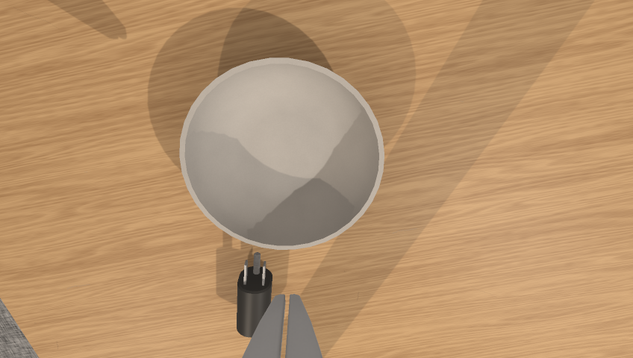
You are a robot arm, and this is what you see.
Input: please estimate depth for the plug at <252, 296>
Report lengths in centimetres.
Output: 26.3 centimetres
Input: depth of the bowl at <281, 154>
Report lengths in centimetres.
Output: 25.1 centimetres
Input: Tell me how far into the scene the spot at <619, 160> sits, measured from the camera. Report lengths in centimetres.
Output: 26.2 centimetres
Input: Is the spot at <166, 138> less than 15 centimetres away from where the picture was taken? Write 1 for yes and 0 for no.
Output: 0
